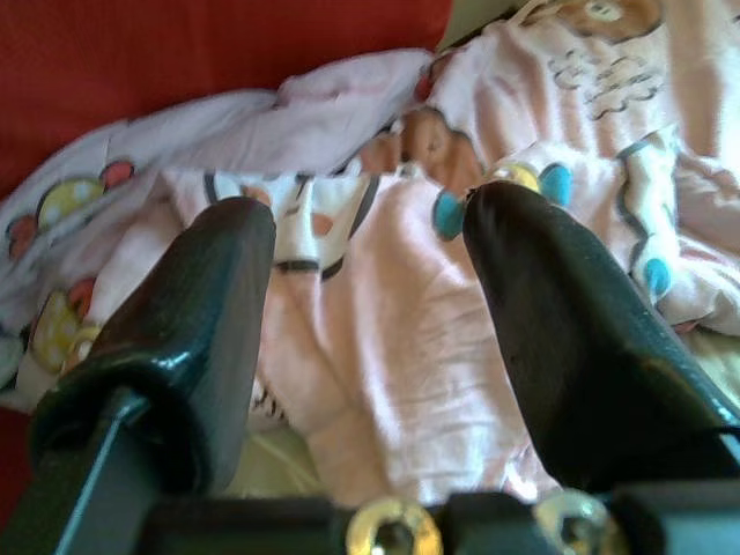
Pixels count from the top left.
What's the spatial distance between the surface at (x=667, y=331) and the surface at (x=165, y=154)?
447 mm

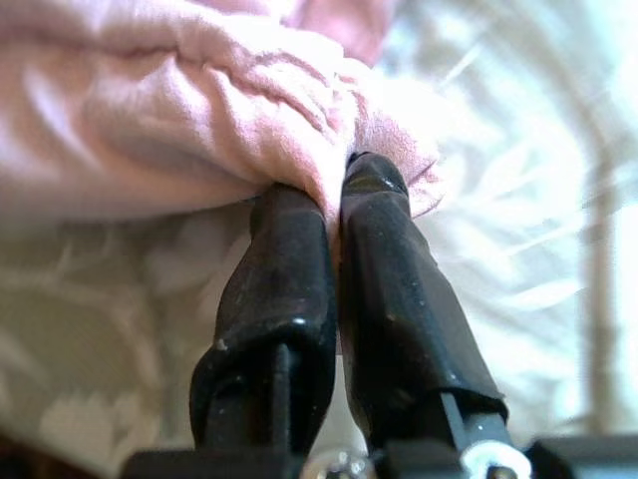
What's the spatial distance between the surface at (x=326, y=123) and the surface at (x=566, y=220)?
157 mm

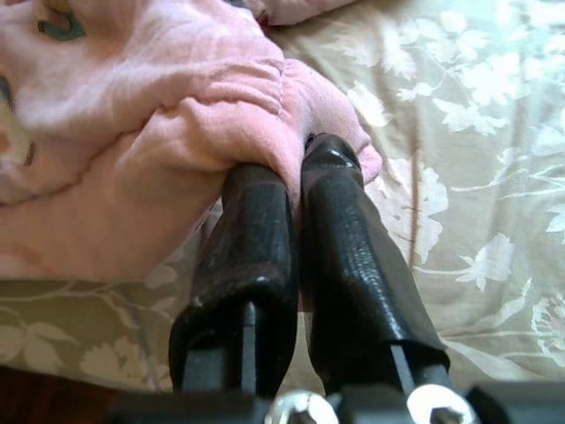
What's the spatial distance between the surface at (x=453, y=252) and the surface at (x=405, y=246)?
41 mm

